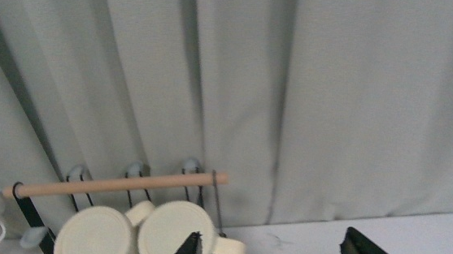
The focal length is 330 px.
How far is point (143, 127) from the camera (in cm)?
36.7
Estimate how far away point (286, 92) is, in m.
0.361
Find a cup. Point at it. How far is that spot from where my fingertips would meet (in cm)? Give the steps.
Where the fingertips would meet: pixel (256, 236), depth ≈ 10.0 cm
Cup: pixel (96, 253), depth ≈ 29.7 cm
Ahead = object depth - fingertip depth = 29.7 - 10.0 = 19.7 cm
Right of the fingertips ≈ -13.2 cm
Down from the fingertips ≈ 6.0 cm
Straight-line distance = √(ahead² + right² + down²) = √(19.7² + (-13.2)² + 6.0²) = 24.5 cm
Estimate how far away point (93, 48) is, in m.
0.316
